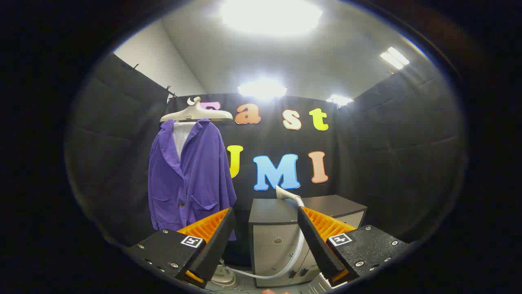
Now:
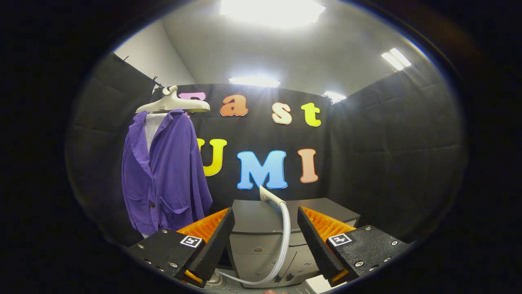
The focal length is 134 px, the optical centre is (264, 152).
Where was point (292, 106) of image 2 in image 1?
[301, 112]
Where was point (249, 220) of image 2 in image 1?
[270, 213]
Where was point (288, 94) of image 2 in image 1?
[296, 101]
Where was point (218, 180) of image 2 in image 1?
[237, 182]
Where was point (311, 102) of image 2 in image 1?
[318, 108]
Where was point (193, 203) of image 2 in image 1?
[221, 200]
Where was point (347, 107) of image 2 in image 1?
[352, 110]
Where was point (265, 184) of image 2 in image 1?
[280, 185]
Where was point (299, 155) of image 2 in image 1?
[310, 158]
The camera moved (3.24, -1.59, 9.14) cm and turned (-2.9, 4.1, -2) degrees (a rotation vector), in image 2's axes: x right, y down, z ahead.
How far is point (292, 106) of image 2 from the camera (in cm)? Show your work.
In image 1: (301, 112)
Lens distortion: too large to triangulate
Depth by eye ≈ 109.3 cm
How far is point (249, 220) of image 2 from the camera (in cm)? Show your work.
In image 1: (270, 213)
Lens distortion: too large to triangulate
Depth by eye ≈ 41.7 cm
